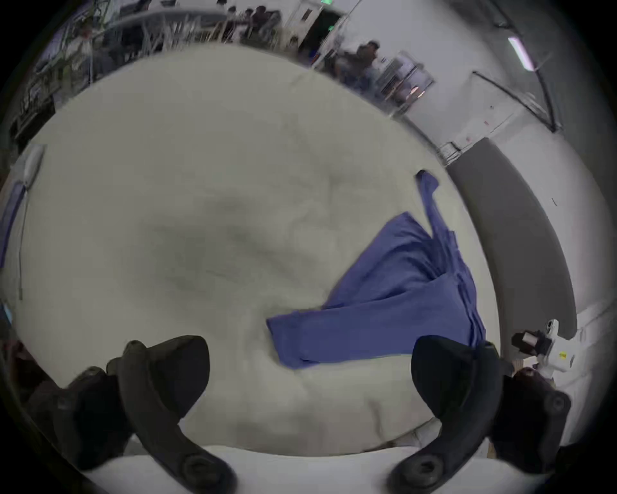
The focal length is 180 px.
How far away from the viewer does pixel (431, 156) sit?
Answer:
1092 millimeters
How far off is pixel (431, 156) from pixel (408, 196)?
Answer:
1082 millimeters
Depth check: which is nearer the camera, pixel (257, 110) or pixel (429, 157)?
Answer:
pixel (257, 110)
